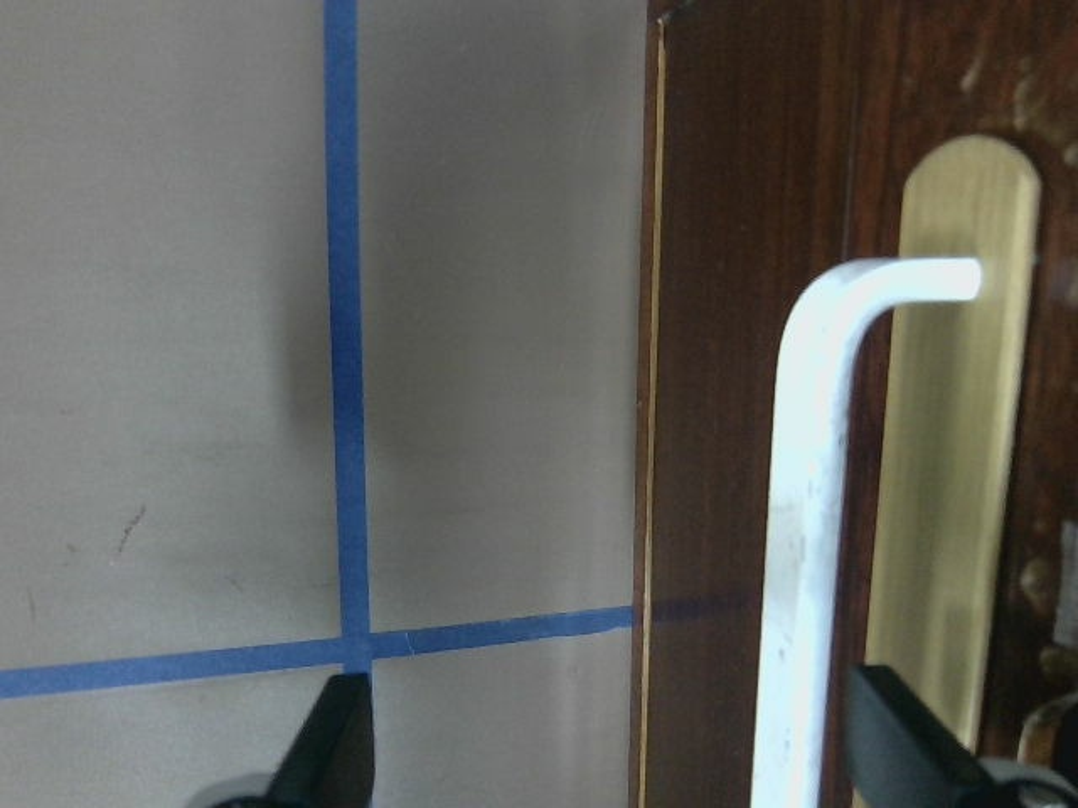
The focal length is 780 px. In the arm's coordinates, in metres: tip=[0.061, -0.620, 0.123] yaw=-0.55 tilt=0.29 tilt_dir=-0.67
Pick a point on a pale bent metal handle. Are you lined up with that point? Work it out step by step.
Pale bent metal handle: at (800, 558)
Going straight down, the gripper lands at: (476, 513)
Offset right in the image ≈ 0.028 m
Offset up in the image ≈ 0.033 m (measured in the arm's xy plane; from this camera angle, the point appears below the landing spot)
Image right, in the arm's axes = (cos(yaw), sin(yaw)) = (cos(-0.55), sin(-0.55)) = (0.853, -0.523)
Image up, in the arm's axes = (-sin(yaw), cos(yaw)) = (0.523, 0.853)
Move = offset right · image right + offset up · image up = 0.028 · (0.853, -0.523) + 0.033 · (0.523, 0.853) = (0.041, 0.014) m
Goal = tip + move = (0.061, -0.620) + (0.041, 0.014) = (0.102, -0.606) m
Length of the move = √(0.041² + 0.014²) = 0.043 m
Lined up (within 0.02 m)? 0.043 ≥ 0.02, so no
